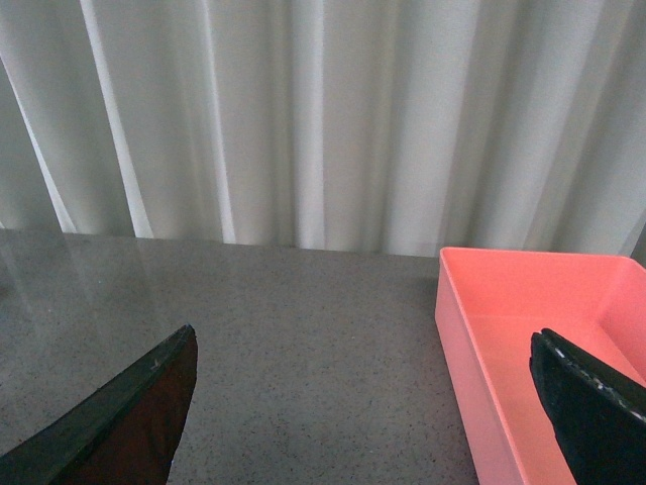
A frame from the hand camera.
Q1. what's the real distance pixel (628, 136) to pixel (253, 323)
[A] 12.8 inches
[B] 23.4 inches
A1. B

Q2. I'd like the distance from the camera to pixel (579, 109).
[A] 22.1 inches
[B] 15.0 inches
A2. A

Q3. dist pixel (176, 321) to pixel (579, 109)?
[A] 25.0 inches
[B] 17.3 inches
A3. A

